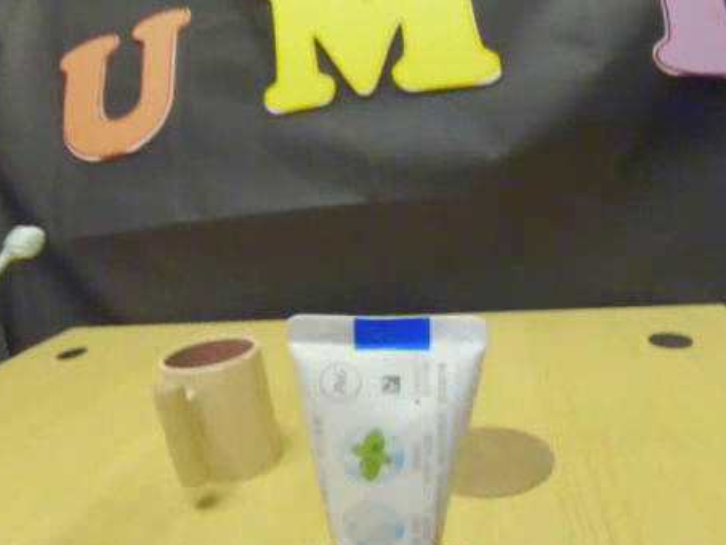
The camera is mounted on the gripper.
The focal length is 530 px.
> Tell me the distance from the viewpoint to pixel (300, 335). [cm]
~10.5 cm
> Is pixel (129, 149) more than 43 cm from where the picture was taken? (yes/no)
Yes
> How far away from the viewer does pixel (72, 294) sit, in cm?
~90.2 cm
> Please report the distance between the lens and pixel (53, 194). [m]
~0.892 m
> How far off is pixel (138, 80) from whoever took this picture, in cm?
~83.1 cm
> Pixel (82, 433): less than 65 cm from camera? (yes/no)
Yes
